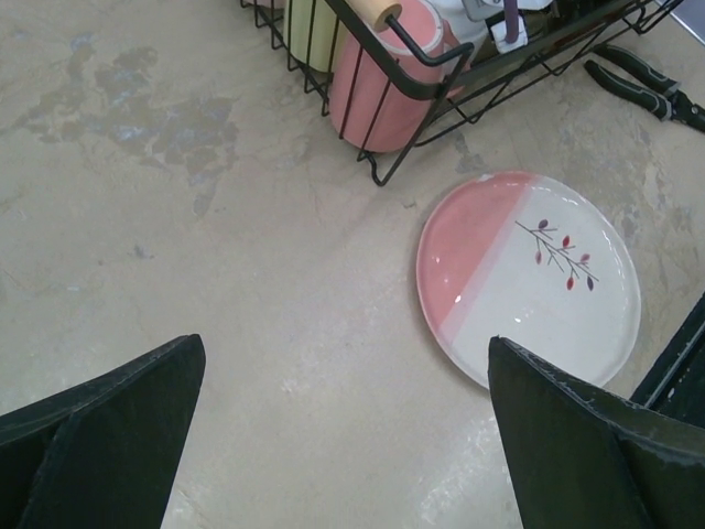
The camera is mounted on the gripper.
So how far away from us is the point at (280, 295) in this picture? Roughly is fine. The point at (280, 295) sits about 15 in away.
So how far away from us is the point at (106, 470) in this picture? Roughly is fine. The point at (106, 470) sits about 4 in away.
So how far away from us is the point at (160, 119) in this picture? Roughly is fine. The point at (160, 119) sits about 16 in away.
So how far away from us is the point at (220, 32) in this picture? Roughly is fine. The point at (220, 32) sits about 18 in away.
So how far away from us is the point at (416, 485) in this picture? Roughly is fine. The point at (416, 485) sits about 14 in away.
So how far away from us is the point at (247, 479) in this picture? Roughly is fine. The point at (247, 479) sits about 13 in away.
